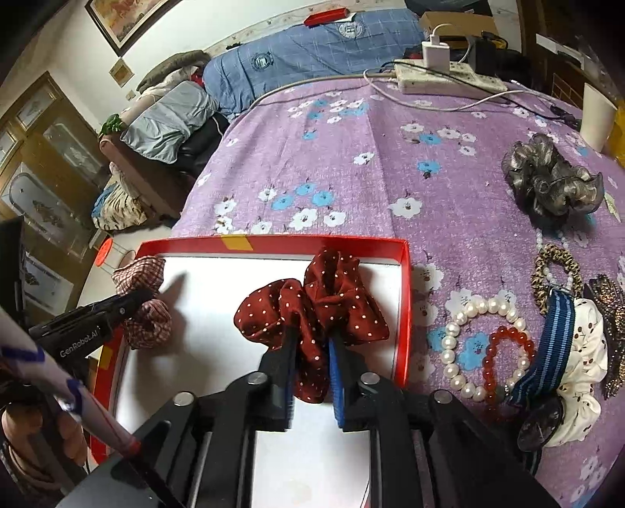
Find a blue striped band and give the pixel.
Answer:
(555, 344)

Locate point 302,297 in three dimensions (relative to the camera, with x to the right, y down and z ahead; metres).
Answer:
(-0.003, 0.015, 0.126)

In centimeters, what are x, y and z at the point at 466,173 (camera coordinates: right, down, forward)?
(14.8, -9.0, 17.7)

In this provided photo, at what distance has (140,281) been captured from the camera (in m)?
0.177

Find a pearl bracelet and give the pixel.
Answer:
(469,324)

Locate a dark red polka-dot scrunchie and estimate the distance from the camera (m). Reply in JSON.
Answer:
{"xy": [313, 305], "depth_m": 0.124}

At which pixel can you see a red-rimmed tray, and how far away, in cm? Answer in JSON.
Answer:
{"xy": [404, 313], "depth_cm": 12.3}

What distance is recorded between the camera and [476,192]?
6.52 inches

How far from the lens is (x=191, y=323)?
0.601 ft

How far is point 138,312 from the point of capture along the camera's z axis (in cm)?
16.3

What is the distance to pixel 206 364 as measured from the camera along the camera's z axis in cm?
16.2

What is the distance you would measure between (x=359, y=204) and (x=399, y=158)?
0.242ft

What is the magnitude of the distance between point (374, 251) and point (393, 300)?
0.111 feet

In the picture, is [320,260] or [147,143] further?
[147,143]

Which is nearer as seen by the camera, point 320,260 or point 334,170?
point 320,260

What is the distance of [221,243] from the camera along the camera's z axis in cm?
18.8

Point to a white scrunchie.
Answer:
(582, 375)

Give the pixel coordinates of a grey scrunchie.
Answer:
(551,180)

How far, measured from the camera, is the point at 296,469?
0.112 m

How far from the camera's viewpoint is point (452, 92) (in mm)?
232

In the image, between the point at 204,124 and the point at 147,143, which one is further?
the point at 204,124

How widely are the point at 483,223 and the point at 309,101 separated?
1.102 feet

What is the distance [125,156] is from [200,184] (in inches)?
52.04
